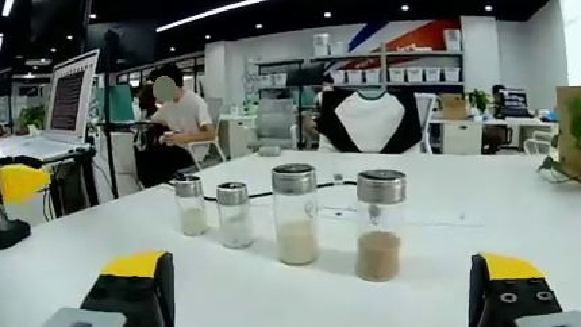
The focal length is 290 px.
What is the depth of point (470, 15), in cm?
425.1
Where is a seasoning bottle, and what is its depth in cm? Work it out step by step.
Position in the image: (295, 189)
Edge pixels: (274, 214), (316, 214)
Apparent size = 316 - 274 = 42 px
True size: about 4.9 cm
Distance = focal length * true size / apparent size = 290 * 4.9 / 42 = 33.8 cm
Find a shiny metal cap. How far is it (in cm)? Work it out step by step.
Position in the image: (380, 187)
Edge pixels: (357, 186), (406, 186)
Apparent size = 406 - 357 = 49 px
True size: about 5.1 cm
Distance = focal length * true size / apparent size = 290 * 5.1 / 49 = 30.2 cm
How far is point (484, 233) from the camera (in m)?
0.364
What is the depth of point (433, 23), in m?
4.667
